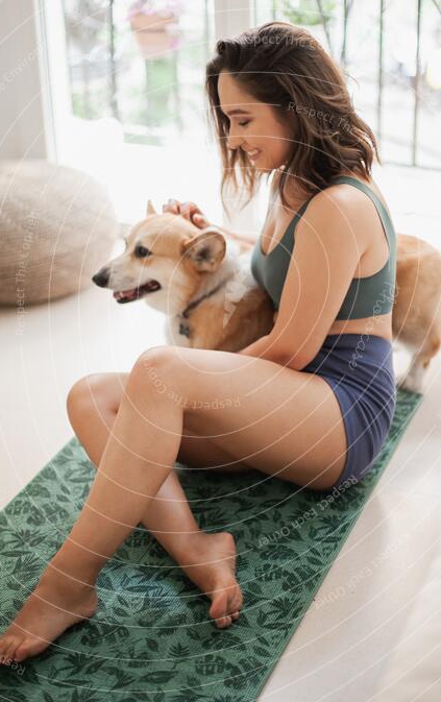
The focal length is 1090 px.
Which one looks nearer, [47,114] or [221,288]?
[221,288]

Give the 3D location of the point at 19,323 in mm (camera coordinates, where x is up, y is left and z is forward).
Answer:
(76, 564, 3049)

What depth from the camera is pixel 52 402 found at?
8.85 ft

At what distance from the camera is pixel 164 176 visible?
11.4 ft

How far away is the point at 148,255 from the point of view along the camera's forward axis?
2.26 metres

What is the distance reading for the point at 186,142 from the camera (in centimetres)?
357

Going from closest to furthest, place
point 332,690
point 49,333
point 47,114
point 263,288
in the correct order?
point 332,690 < point 263,288 < point 49,333 < point 47,114

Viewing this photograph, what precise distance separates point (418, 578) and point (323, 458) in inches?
11.2

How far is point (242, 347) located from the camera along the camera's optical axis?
89.8 inches

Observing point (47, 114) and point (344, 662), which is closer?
point (344, 662)

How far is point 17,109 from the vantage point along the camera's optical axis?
142 inches

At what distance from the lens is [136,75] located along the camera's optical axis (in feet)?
11.9

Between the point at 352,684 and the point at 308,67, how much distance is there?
3.56ft

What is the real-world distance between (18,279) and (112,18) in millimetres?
1033

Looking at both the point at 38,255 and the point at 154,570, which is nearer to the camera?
the point at 154,570

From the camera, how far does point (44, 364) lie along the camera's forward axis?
2851 millimetres

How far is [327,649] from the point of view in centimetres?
189

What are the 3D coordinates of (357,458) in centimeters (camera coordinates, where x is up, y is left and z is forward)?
(-21, -27, 213)

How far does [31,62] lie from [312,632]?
2.28m

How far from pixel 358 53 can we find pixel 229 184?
2.55ft

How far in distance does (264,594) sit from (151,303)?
0.67 m

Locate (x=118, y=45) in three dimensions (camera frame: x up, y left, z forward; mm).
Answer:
(1004, 336, 3551)

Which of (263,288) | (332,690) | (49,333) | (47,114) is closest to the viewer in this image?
(332,690)
